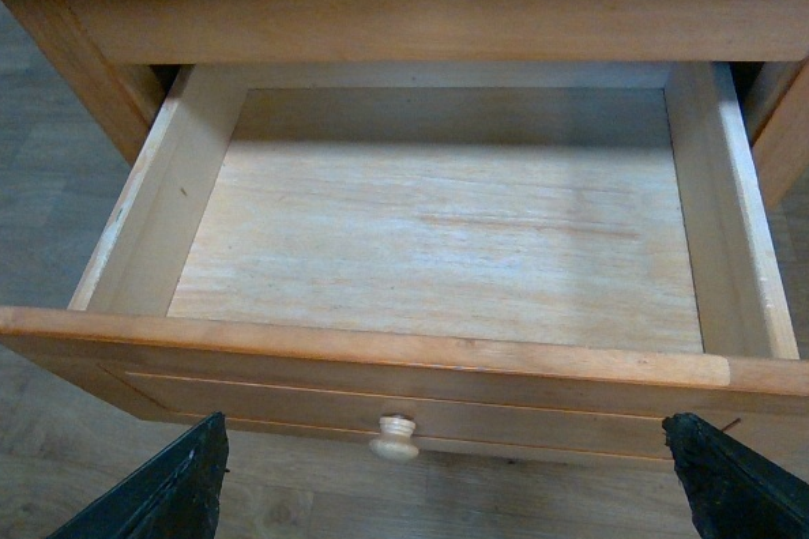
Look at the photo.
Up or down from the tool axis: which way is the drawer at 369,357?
Down
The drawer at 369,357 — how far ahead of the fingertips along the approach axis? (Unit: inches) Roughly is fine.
4 inches
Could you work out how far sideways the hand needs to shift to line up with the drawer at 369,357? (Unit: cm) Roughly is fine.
Left: 2 centimeters
